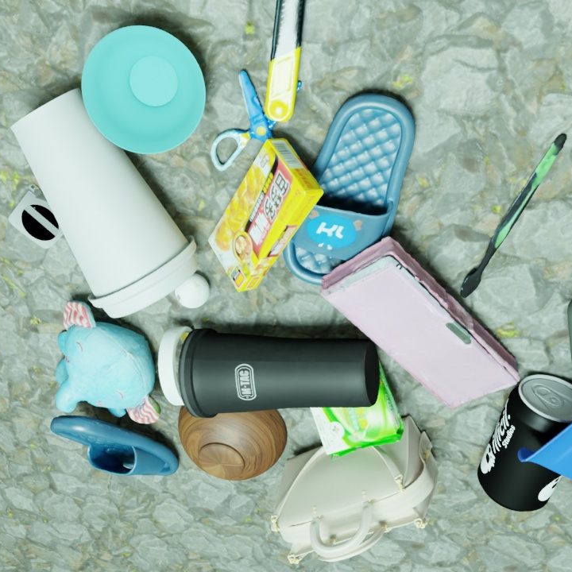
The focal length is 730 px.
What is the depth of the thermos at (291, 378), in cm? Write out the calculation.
Edges: (178, 372), (379, 372)
Physical span across the line of sight ≈ 22.6 cm
Span in pixels = 379 - 178 = 201 px
Depth = focal length × physical span / span in pixels = 730 × 22.6 / 201 = 82.1 cm
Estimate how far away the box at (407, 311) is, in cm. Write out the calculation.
Edges: (351, 258), (491, 393)
Physical span across the line of sight ≈ 20.3 cm
Span in pixels = √((491 - 351)² + (393 - 258)²) = 194 px
Depth = focal length × physical span / span in pixels = 730 × 20.3 / 194 = 76.4 cm
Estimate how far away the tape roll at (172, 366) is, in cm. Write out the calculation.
Edges: (180, 326), (171, 404)
Physical span across the line of sight ≈ 9.5 cm
Span in pixels = √((180 - 171)² + (404 - 326)²) = 79 px
Depth = focal length × physical span / span in pixels = 730 × 9.5 / 79 = 87.8 cm
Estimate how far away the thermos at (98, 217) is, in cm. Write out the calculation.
Edges: (60, 95), (156, 303)
Physical span across the line of sight ≈ 24.1 cm
Span in pixels = √((156 - 60)² + (303 - 95)²) = 229 px
Depth = focal length × physical span / span in pixels = 730 × 24.1 / 229 = 76.8 cm
